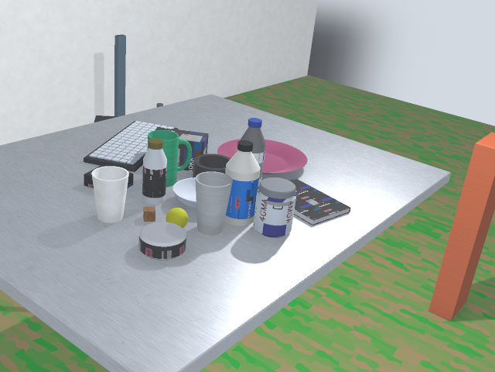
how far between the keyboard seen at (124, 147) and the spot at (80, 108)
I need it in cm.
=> 266.8 cm
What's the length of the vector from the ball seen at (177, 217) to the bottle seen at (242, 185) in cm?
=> 14.0 cm
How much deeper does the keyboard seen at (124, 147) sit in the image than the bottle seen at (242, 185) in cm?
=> 30.8 cm
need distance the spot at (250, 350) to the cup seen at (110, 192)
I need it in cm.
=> 129.4 cm
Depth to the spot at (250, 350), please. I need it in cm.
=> 220.8 cm
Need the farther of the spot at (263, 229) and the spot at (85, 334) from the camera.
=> The spot at (263, 229)
